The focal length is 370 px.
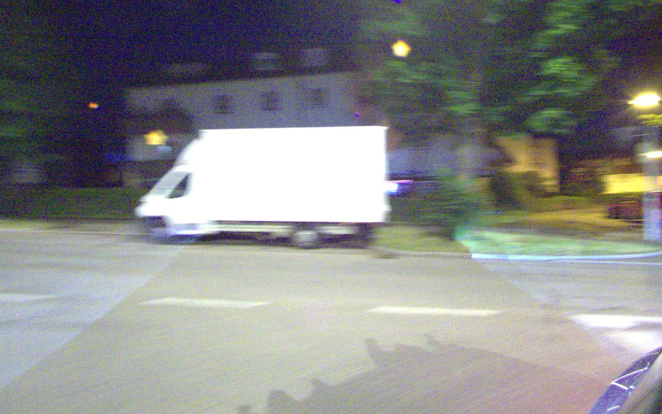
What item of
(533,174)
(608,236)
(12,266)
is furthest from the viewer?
(533,174)

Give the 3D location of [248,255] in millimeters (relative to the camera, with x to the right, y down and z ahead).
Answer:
(-1888, 1057, 8537)

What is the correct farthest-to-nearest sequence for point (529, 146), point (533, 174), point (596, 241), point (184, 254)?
point (529, 146), point (533, 174), point (596, 241), point (184, 254)

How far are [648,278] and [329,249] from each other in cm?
635

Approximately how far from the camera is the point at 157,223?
397 inches

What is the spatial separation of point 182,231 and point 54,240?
3783 mm

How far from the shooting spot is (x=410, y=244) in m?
9.58

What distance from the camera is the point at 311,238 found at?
9650 millimetres

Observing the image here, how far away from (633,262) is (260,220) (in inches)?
345

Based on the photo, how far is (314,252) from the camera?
8.90 meters

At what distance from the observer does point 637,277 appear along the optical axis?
272 inches

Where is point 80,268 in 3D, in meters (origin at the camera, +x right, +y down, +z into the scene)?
(-4.46, 1.06, 6.58)

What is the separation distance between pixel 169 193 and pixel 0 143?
699 cm

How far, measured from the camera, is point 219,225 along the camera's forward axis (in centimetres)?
1027

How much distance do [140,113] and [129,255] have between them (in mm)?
18967

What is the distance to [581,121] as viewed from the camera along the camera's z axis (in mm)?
10571

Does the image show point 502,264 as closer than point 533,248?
Yes

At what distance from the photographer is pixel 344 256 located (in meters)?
8.42

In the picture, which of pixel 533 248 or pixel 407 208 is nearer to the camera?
pixel 533 248

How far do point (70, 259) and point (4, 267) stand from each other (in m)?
1.11

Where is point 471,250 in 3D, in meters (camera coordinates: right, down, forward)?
(3.36, 0.99, 8.99)

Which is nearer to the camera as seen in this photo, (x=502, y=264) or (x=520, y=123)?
(x=502, y=264)

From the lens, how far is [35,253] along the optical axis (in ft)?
27.1
